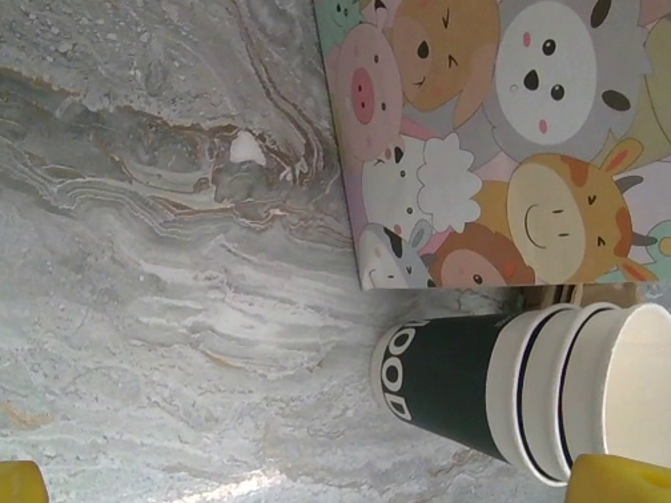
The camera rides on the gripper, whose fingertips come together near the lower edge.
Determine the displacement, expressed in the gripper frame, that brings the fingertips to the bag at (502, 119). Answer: 8.0 centimeters to the right / 4.4 centimeters up / 15.1 centimeters forward
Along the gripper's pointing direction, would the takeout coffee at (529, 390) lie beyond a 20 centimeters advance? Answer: No
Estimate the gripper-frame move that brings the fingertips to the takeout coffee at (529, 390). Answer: 9.9 centimeters to the right / 6.4 centimeters down / 11.7 centimeters forward
